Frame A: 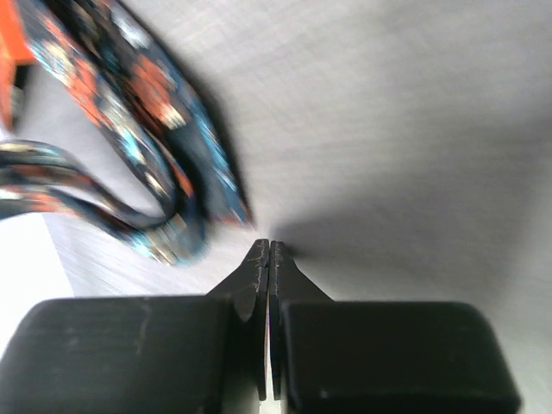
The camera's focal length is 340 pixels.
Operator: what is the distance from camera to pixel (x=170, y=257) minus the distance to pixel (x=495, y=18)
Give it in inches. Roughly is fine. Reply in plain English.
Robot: Close to 4 inches.
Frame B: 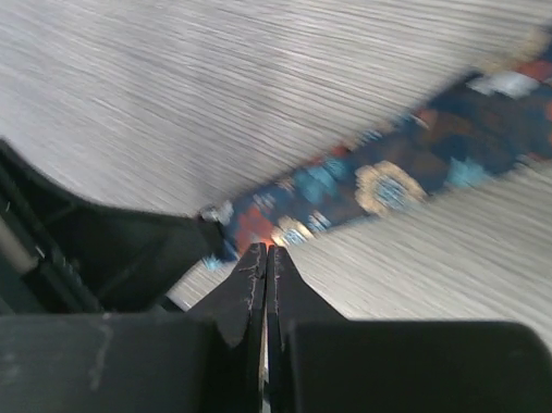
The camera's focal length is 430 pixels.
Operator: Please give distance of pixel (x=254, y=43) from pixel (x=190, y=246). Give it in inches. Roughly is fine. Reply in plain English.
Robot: Straight line: 4 inches.
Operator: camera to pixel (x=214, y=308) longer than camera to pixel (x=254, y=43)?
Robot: no
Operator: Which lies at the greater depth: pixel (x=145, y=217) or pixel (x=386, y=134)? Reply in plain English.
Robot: Pixel (x=145, y=217) is more distant.
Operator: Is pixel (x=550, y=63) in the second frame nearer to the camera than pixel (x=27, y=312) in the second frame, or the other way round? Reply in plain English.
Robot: Pixel (x=550, y=63) in the second frame is nearer.
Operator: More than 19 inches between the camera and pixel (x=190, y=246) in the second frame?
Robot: no
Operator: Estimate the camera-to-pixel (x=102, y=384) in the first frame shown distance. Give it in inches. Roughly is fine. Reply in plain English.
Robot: About 1 inch.
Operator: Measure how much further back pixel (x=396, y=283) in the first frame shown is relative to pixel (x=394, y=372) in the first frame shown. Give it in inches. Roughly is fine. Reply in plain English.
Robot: Pixel (x=396, y=283) in the first frame shown is 3 inches farther back.
